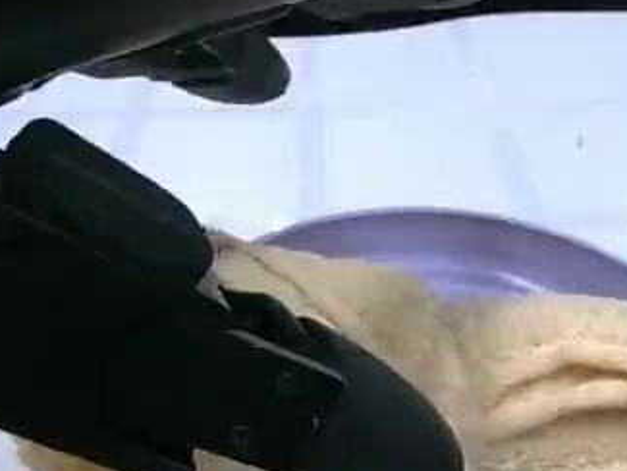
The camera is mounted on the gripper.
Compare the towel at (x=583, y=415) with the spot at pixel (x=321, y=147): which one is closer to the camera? the towel at (x=583, y=415)
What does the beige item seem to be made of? Soft fabric, like terry cloth
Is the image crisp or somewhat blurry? Somewhat blurry
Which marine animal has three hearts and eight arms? An octopus
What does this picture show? A black robotic gripper is close to a beige, towel-like cloth that lies over a purple, rounded dish on a pale surface.
